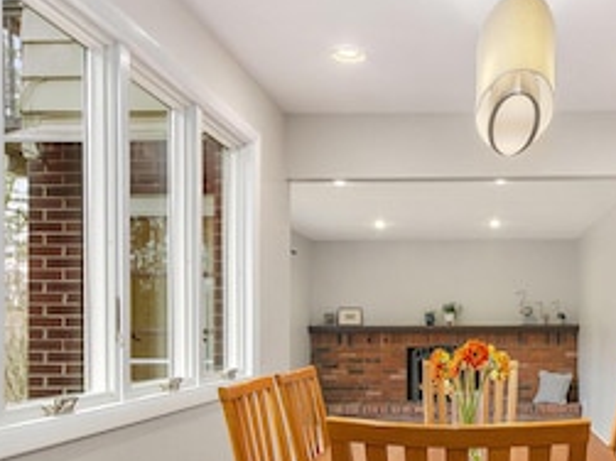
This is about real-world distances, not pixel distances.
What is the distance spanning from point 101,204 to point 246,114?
1.29 m

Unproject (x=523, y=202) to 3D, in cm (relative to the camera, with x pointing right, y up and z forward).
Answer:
(195, 26, 634)

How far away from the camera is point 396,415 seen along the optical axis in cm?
846

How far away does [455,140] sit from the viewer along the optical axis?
3.97m

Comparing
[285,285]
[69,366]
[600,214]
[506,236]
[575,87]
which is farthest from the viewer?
[506,236]

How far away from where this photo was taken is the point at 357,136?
4121 mm

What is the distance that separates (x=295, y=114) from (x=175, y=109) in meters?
1.24

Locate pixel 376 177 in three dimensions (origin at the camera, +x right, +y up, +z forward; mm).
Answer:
(406, 285, 4109)

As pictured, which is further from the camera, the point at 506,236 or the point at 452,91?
the point at 506,236

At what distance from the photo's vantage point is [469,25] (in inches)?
112

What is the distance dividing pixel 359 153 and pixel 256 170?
682 mm

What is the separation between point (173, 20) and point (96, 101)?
0.53 metres

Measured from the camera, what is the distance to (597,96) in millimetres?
3579

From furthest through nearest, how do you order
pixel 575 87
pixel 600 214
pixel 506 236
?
pixel 506 236 > pixel 600 214 > pixel 575 87

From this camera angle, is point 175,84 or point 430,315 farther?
point 430,315

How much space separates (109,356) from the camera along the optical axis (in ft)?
7.82

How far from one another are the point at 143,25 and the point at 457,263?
22.6ft

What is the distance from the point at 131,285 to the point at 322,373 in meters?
6.60

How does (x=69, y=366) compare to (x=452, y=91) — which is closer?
(x=69, y=366)

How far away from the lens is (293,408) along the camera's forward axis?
238 cm

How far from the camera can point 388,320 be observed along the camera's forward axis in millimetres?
9024

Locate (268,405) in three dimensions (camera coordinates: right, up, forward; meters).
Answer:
(-0.10, -0.52, 2.15)

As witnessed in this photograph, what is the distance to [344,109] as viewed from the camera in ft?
13.3
